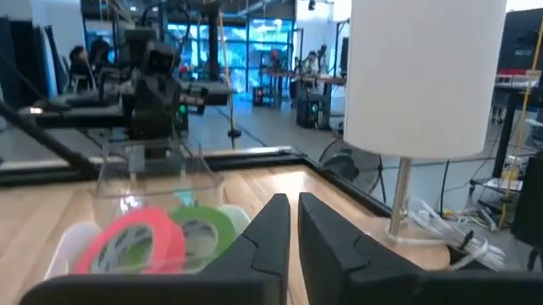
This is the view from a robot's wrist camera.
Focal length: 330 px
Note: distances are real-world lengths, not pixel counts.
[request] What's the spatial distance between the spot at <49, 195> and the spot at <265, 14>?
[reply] Roughly 564.1 cm.
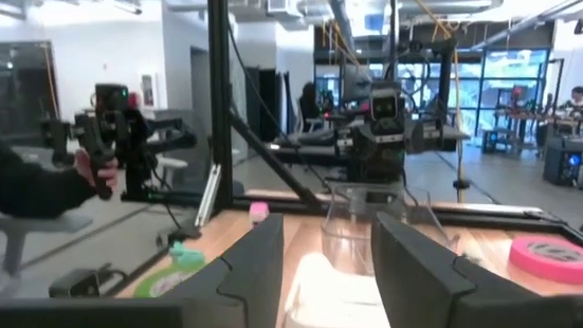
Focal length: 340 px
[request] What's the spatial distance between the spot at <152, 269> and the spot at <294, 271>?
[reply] Roughly 22.3 cm.
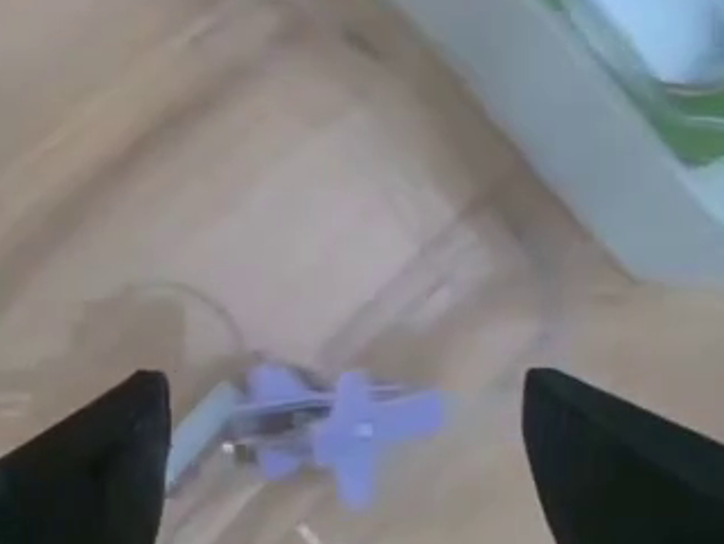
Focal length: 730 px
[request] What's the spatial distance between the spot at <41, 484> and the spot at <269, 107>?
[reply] Roughly 16.8 cm.
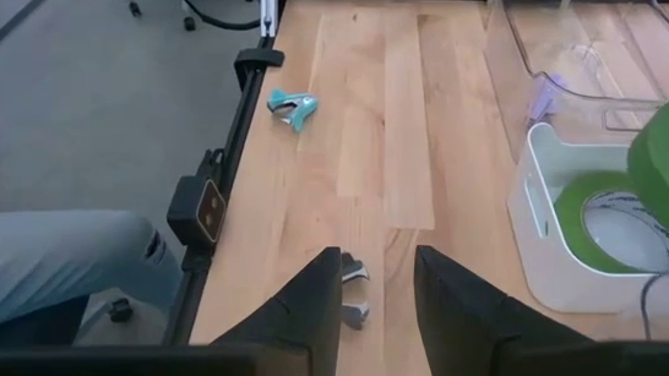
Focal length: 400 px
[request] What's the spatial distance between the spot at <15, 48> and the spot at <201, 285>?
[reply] Roughly 253.2 cm.
